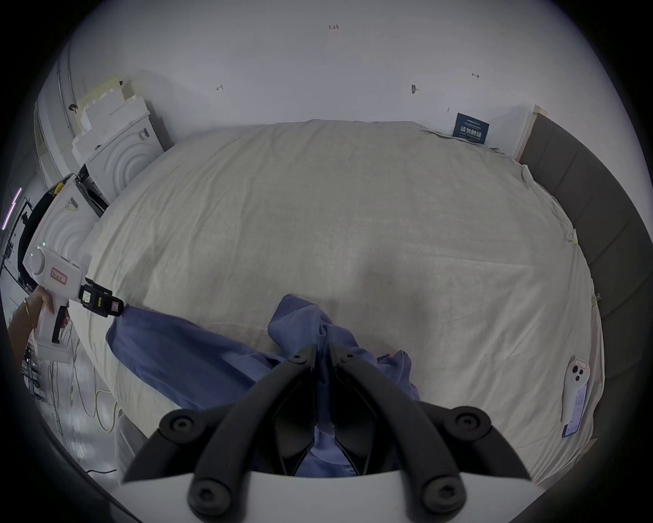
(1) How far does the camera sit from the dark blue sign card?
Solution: 0.586 m
